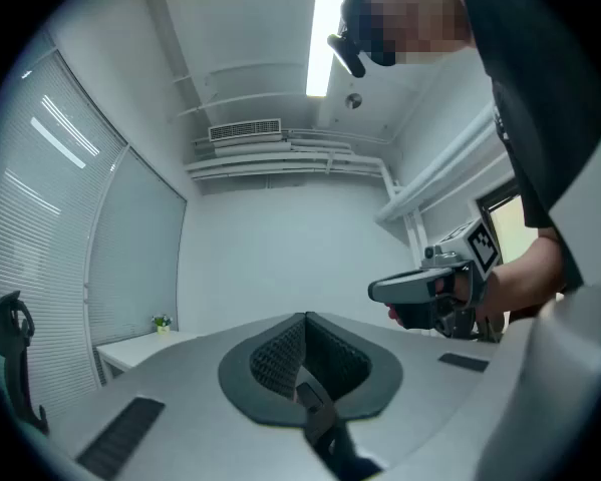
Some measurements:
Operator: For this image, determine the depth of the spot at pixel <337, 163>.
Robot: Around 214 cm
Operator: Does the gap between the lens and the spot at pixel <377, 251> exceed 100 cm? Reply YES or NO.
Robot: YES
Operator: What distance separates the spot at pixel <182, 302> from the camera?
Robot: Around 154 cm
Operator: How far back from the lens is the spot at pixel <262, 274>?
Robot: Around 181 cm
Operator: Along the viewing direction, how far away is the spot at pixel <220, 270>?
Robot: Around 178 cm
